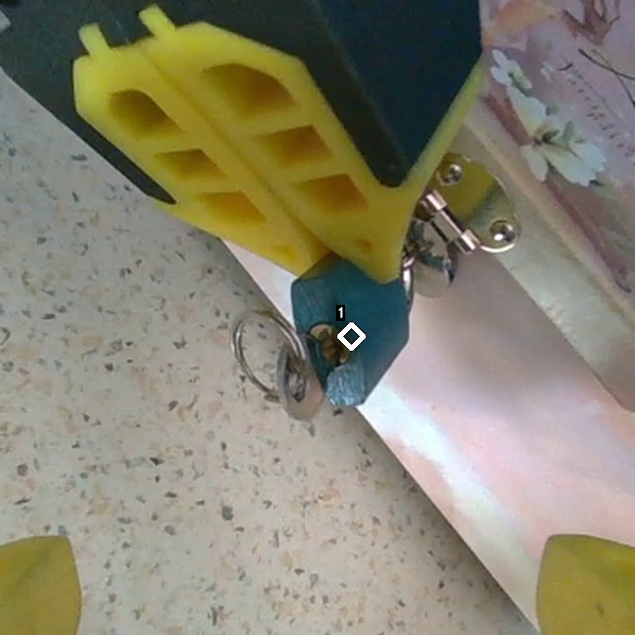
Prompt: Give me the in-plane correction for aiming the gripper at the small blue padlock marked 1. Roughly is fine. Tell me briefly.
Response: That's 1 cm right and 2 cm up.

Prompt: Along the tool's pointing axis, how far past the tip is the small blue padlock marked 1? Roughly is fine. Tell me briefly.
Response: 3 cm more.

